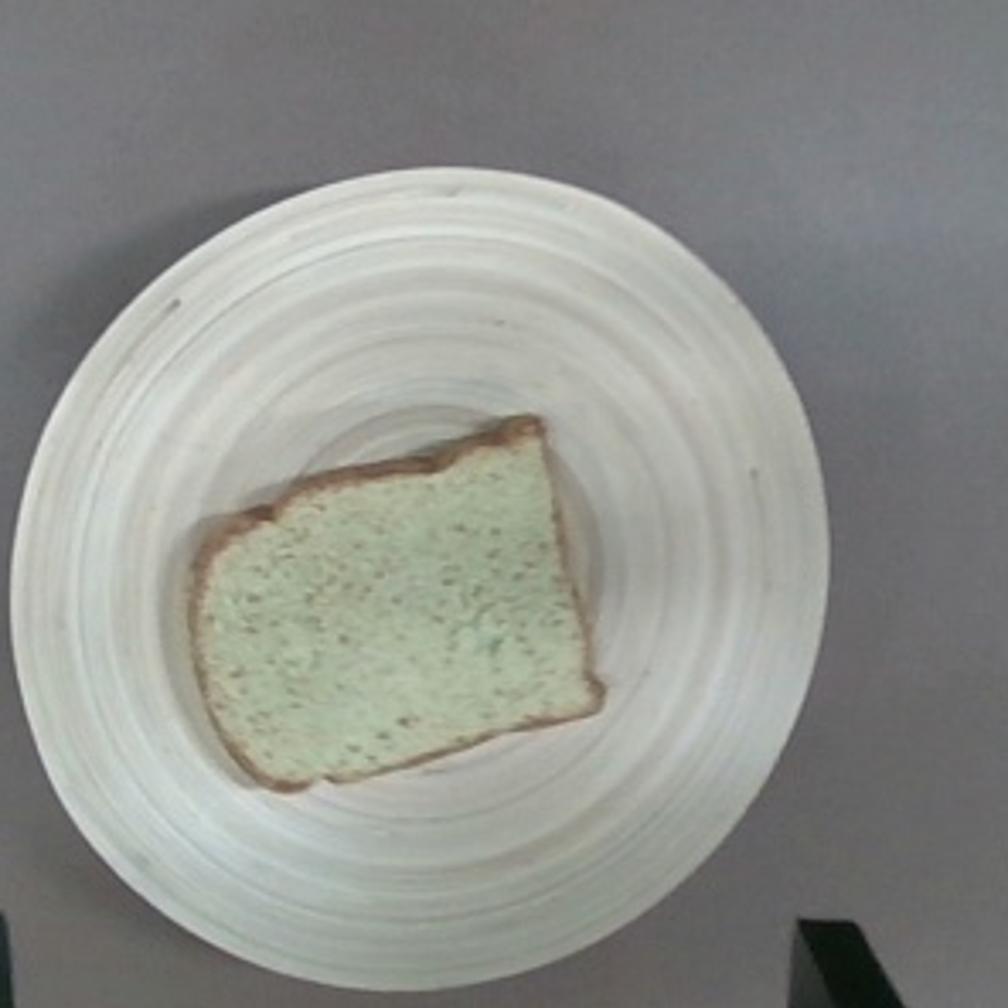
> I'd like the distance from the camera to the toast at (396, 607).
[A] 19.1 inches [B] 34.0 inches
[A] 19.1 inches
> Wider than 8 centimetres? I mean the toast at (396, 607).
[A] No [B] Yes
[B] Yes
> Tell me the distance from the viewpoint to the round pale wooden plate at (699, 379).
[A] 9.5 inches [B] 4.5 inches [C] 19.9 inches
[C] 19.9 inches
